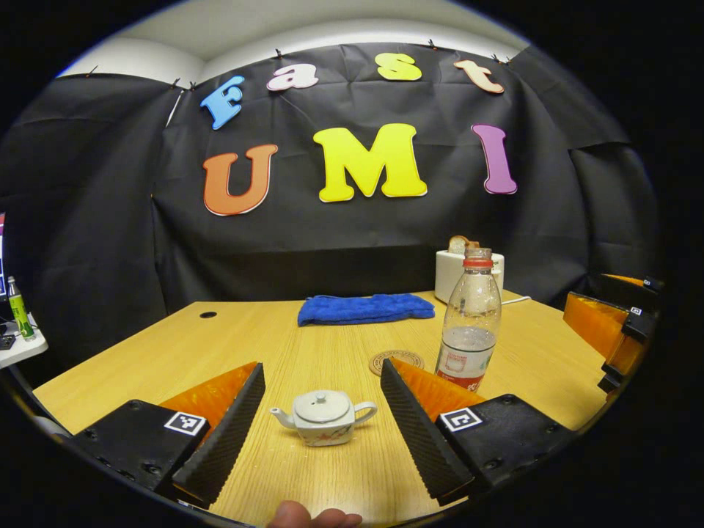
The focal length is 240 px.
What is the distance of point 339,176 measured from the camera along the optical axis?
694mm

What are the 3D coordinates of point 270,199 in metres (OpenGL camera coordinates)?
(-0.264, 0.242, -0.711)

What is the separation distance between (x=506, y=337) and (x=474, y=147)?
26.61 inches

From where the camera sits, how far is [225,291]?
28.90 inches

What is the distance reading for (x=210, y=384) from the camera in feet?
0.30

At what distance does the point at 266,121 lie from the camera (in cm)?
70.7

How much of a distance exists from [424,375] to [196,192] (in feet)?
3.08

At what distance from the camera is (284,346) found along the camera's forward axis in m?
0.41

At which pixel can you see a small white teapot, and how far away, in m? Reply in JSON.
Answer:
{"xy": [324, 417], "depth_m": 0.158}

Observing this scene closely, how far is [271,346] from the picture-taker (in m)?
0.41

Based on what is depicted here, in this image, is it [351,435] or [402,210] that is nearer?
[351,435]

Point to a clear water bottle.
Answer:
(469, 323)

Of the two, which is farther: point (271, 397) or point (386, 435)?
point (271, 397)

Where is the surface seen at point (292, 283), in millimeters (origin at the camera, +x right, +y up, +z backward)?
(-187, -70, -724)

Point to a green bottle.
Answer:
(19, 308)

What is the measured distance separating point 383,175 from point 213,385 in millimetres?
728

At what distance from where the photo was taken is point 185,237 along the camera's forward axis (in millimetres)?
704

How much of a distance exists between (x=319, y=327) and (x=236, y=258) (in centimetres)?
41.5

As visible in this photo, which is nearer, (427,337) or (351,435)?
(351,435)

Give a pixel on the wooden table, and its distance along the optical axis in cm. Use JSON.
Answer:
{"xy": [297, 352], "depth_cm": 39.3}

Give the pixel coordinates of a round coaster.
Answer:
[378,361]

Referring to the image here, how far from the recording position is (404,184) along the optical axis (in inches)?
26.71

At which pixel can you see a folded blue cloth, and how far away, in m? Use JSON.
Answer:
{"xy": [365, 308], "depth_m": 0.566}
